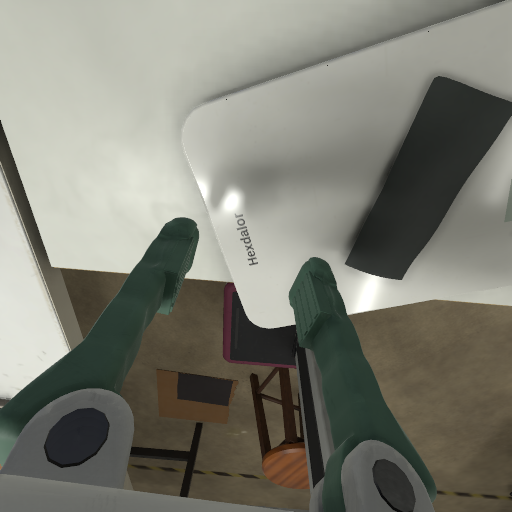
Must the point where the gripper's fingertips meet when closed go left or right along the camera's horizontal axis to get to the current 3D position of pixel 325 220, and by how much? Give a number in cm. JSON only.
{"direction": "right", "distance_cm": 5.0}

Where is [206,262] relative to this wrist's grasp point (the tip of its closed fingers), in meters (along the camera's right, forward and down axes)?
(-0.035, 0.077, 0.001)

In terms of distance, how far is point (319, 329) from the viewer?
108 mm

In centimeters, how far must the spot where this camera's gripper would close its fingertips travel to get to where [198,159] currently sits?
7.3

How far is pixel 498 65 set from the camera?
0.131 meters

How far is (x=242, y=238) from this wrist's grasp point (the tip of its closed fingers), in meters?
0.048

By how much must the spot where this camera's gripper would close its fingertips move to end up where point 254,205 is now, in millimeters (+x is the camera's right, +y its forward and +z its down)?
(4, 34, -37)

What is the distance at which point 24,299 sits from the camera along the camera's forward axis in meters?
0.239

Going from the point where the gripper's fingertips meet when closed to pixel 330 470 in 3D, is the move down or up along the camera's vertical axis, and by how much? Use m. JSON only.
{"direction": "down", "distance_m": 0.050}

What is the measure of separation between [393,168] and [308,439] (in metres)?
0.740

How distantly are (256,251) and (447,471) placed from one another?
100.86 inches

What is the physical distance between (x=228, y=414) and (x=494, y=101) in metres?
1.804

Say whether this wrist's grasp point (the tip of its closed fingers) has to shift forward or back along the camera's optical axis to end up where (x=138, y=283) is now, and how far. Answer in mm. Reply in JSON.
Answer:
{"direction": "back", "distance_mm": 50}

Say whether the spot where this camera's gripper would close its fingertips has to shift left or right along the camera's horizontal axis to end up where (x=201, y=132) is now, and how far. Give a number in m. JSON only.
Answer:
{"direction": "left", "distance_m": 0.027}

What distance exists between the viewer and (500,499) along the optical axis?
6.460 ft

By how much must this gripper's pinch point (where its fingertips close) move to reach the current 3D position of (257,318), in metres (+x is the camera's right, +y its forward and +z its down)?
(0.006, 0.080, 0.047)

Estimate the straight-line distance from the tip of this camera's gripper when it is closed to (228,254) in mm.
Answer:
55

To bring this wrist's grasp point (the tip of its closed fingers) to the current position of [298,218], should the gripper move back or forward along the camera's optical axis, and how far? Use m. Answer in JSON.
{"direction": "forward", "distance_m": 0.037}

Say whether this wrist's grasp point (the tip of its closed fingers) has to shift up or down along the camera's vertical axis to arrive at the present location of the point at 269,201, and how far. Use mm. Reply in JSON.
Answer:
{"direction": "up", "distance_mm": 39}

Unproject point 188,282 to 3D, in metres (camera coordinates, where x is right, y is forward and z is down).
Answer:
(-0.292, 1.138, 0.115)
